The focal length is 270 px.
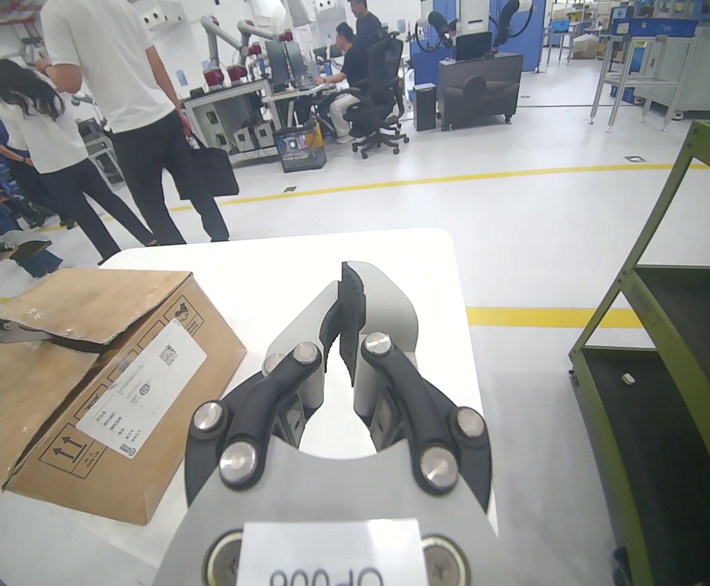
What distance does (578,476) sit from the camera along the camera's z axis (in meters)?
0.668

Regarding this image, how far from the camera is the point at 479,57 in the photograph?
2.765 m

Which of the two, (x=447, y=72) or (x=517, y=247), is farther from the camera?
(x=447, y=72)

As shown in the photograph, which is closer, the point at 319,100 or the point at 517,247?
the point at 517,247

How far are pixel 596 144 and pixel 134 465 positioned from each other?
3.471 m

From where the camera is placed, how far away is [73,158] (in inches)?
60.17

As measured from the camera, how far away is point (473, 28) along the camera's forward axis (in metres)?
2.707

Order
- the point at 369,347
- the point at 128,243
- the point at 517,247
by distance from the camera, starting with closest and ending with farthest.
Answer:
1. the point at 369,347
2. the point at 517,247
3. the point at 128,243

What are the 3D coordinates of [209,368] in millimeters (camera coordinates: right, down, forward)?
(-181, 115, 356)

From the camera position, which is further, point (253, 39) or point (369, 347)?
point (253, 39)

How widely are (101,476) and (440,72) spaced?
3.898m

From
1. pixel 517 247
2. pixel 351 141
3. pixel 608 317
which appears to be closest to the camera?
pixel 608 317

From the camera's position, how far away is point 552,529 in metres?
0.600

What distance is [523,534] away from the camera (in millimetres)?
609

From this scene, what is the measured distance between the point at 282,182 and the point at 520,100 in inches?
138.33

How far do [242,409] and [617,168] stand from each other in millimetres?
2905

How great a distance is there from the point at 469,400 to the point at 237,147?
381.2 centimetres

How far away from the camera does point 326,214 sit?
2.077m

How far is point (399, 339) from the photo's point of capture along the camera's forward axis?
0.100 metres

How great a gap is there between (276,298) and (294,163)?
2.689 metres

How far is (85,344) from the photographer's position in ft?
0.858

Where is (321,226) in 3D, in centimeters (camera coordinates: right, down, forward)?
(-16.6, -41.2, 195.1)

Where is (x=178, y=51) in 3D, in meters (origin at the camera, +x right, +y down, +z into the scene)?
(-2.836, -3.997, 4.292)
